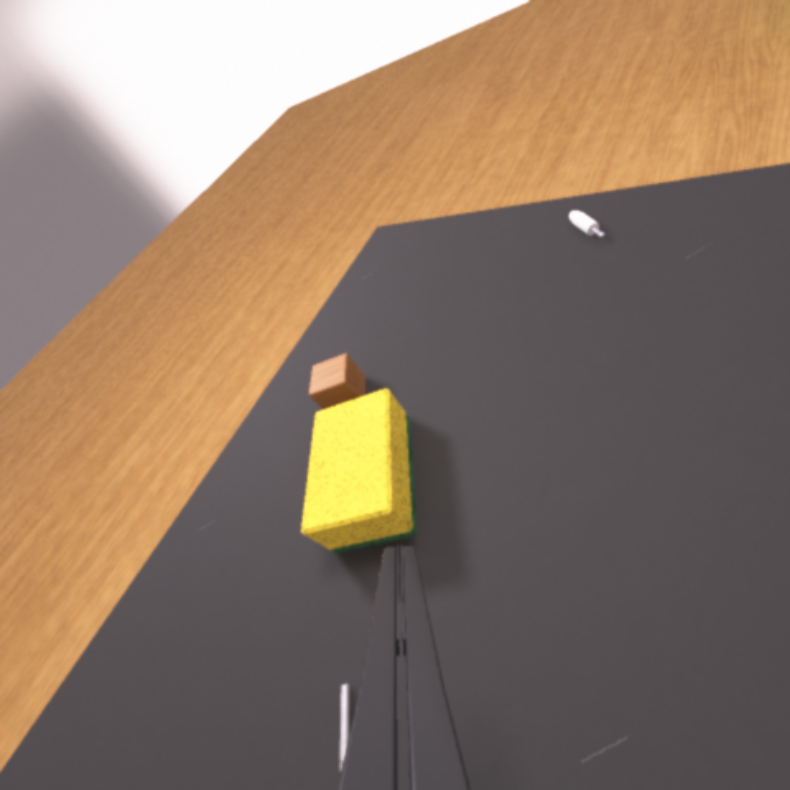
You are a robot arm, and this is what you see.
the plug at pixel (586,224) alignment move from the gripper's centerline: 0.146 m right; 0.133 m up
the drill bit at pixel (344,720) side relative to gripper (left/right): Left
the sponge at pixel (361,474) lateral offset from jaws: 0.021 m left
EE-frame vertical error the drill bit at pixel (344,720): 0.117 m down
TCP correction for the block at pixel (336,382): 0.044 m left; 0.018 m up
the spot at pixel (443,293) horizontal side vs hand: Right
